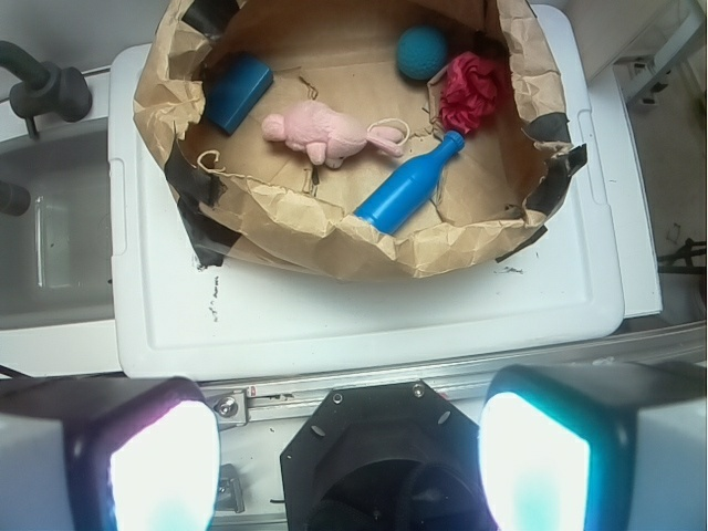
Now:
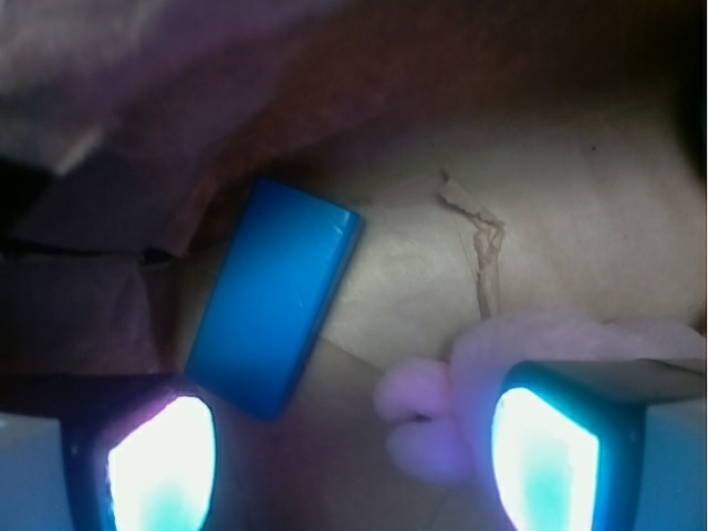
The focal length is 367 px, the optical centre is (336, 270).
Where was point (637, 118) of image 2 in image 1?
[371, 67]
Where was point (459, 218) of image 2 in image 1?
[305, 86]
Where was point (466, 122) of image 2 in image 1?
[315, 55]
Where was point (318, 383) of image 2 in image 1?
[241, 131]
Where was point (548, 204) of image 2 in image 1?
[334, 87]
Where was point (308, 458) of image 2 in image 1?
[230, 158]
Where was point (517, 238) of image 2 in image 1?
[321, 96]
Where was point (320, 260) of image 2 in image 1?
[253, 81]
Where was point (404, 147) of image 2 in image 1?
[292, 58]
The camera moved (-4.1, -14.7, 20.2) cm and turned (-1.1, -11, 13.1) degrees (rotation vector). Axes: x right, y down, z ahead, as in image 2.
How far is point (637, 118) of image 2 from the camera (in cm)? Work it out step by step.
In image 1: (371, 67)
Lens distortion: too large to triangulate
Estimated depth ≈ 9.8 cm
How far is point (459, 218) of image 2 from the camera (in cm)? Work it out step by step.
In image 1: (305, 86)
Lens distortion: small
With the camera's turn undone = (305, 86) rotated by (1.1, 11, -13.1) degrees = (333, 83)
Disparity in y = 83 - 218 = -135 px
Pixels from centre = 83 - 270 = -187 px
Depth = (focal length * move down - pixels from centre * move ahead) / disparity = (367 * (-14.7) - (-187) * 20.2) / (-135) = (-5394.9 - (-3777.4)) / (-135) = -1617.5 / (-135) = 12.0 cm
